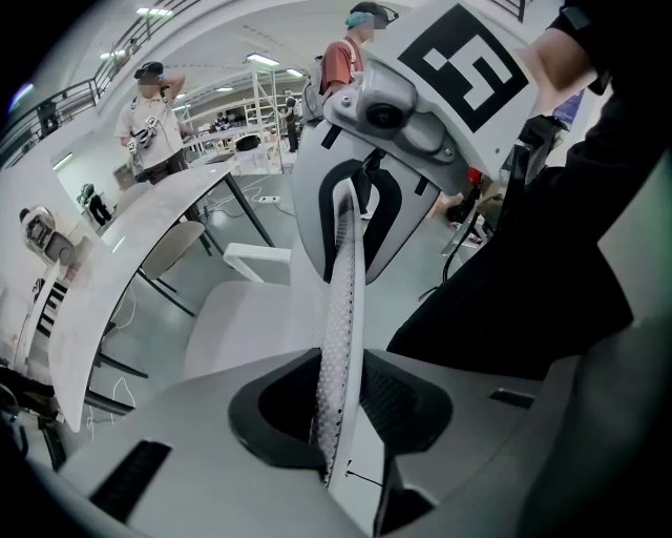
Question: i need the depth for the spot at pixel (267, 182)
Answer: 194.6 cm

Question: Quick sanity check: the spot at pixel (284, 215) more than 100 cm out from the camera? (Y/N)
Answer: Y

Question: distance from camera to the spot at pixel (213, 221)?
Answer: 145.9 cm

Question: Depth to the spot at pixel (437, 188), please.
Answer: 11.6 cm

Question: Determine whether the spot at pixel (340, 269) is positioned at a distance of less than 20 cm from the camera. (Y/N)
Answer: Y

